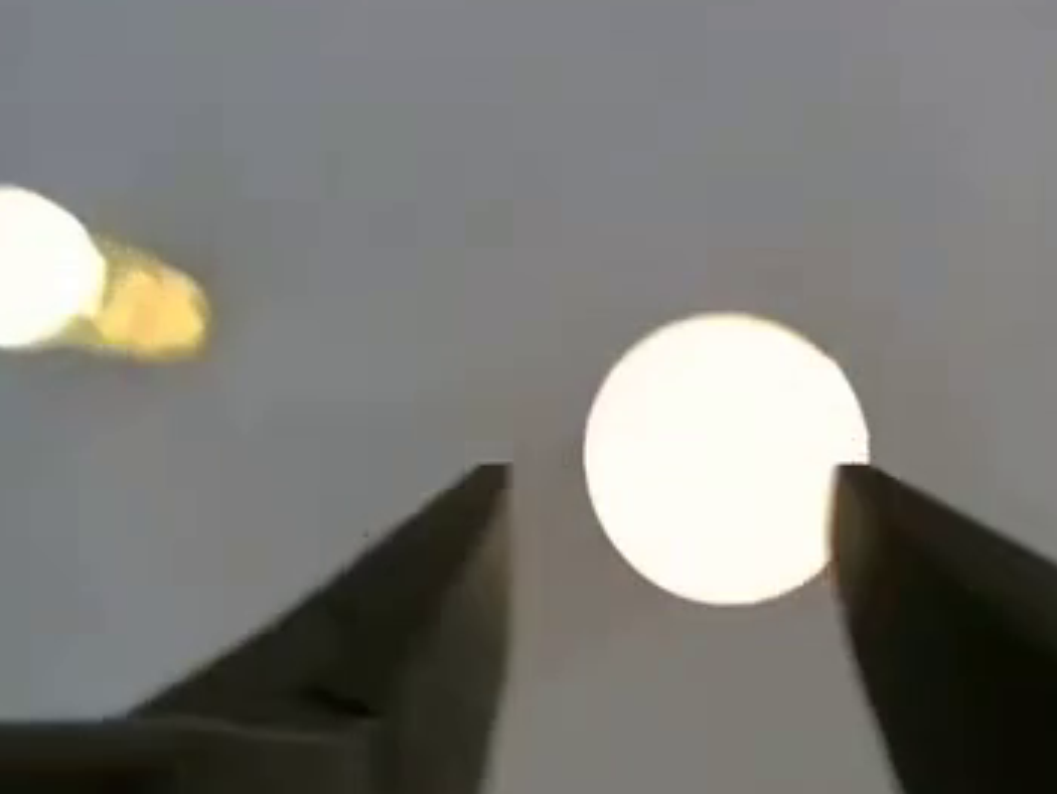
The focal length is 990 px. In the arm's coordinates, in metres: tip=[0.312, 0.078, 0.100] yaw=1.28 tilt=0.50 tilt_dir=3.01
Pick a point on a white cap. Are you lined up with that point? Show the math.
White cap: at (723, 454)
Spot straight below the gripper: (698, 507)
Gap right in the image ≈ 0.004 m
Gap up in the image ≈ 0.007 m
Image right, in the arm's axes = (cos(yaw), sin(yaw)) = (cos(1.28), sin(1.28)) = (0.287, 0.958)
Image up, in the arm's axes = (-sin(yaw), cos(yaw)) = (-0.958, 0.287)
Move = gap right × image right + gap up × image up = 0.004 × (0.287, 0.958) + 0.007 × (-0.958, 0.287) = (-0.006, 0.006) m
Goal = tip + move = (0.312, 0.078) + (-0.006, 0.006) = (0.306, 0.084) m
Length of the move = √((-0.006)² + 0.006²) = 0.008 m
Lined up (within 0.02 m)? 0.008 < 0.02, so yes
